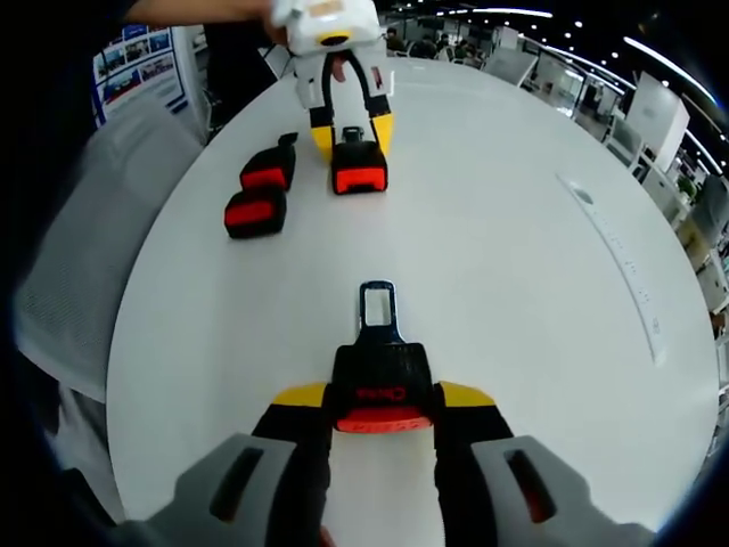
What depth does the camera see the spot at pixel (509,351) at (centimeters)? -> approx. 13.8 cm
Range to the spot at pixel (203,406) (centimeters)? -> approx. 11.6 cm
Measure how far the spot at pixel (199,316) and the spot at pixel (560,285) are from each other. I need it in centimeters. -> approx. 30.1 cm
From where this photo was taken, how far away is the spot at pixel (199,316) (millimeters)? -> approx. 151 mm
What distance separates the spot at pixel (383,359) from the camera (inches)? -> approx. 4.6 in
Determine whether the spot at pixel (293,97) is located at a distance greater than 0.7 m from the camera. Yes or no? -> no
